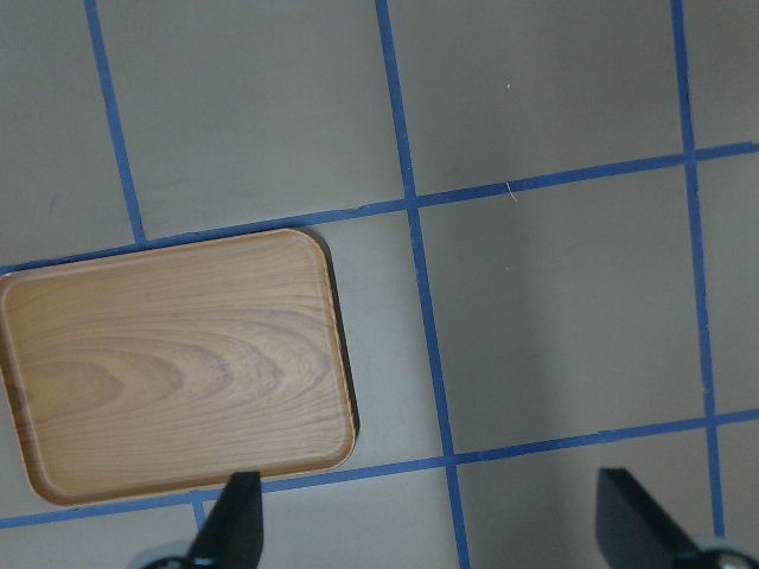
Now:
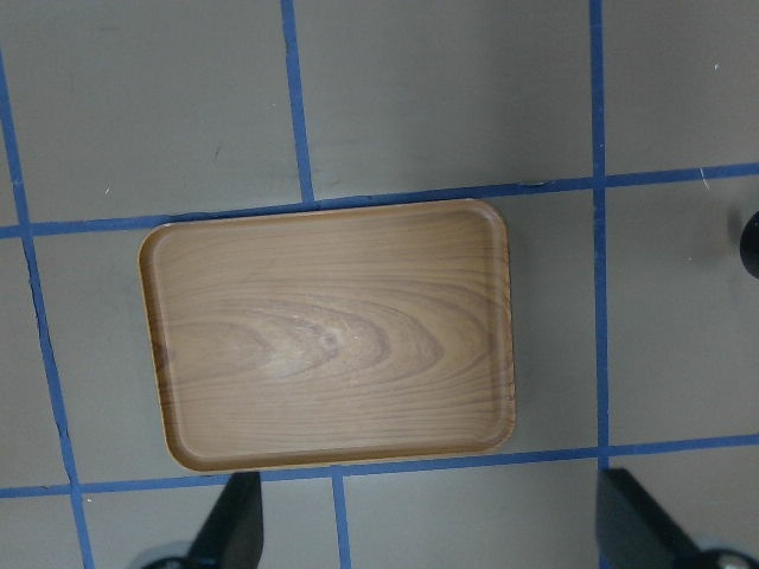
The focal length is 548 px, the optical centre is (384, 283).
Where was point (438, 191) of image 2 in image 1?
[260, 223]
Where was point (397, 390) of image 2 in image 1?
[244, 415]
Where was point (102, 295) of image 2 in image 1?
out of view
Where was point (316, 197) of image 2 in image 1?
[147, 237]
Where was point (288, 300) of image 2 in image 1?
[131, 336]
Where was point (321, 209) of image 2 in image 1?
[152, 248]
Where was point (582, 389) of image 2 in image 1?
[421, 401]
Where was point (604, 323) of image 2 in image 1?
[433, 336]
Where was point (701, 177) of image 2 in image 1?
[508, 191]
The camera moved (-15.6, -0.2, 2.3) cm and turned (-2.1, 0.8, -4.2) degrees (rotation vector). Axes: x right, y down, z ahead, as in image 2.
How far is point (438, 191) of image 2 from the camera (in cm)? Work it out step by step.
Match in image 1: (260, 223)
Lens distortion: small
With the camera's turn undone = (260, 223) rotated by (2.1, -0.8, 4.2) degrees = (257, 193)
Disparity in x = 257 - 438 = -181 px
Pixels from centre = 257 - 384 = -127 px
Depth = (focal length · move right - pixels from centre · move ahead) / disparity = (548 · (-15.6) - (-127) · 2.3) / (-181) = (-8548.8 - (-292.1)) / (-181) = -8256.7 / (-181) = 45.6 cm
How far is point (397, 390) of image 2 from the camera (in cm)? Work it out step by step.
Match in image 1: (244, 415)
Lens distortion: small
With the camera's turn undone = (244, 415) rotated by (2.1, -0.8, 4.2) degrees = (228, 384)
Disparity in x = 228 - 397 = -169 px
Pixels from centre = 228 - 384 = -156 px
Depth = (focal length · move right - pixels from centre · move ahead) / disparity = (548 · (-15.6) - (-156) · 2.3) / (-169) = (-8548.8 - (-358.8)) / (-169) = -8190 / (-169) = 48.5 cm
